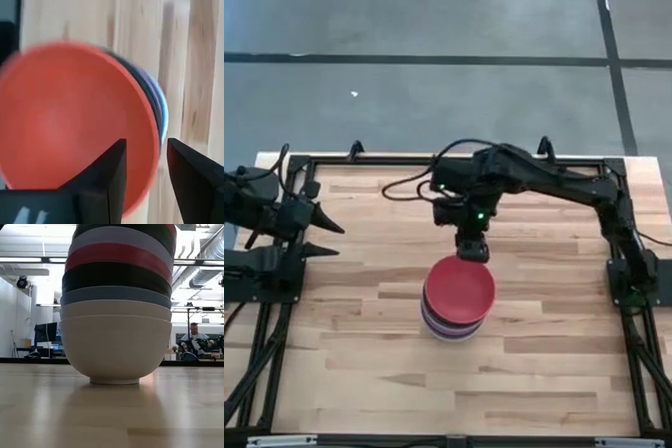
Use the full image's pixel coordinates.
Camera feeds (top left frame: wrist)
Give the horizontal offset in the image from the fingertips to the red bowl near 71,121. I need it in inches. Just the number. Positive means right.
-2.7

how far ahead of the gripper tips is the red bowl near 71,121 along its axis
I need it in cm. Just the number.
8.4

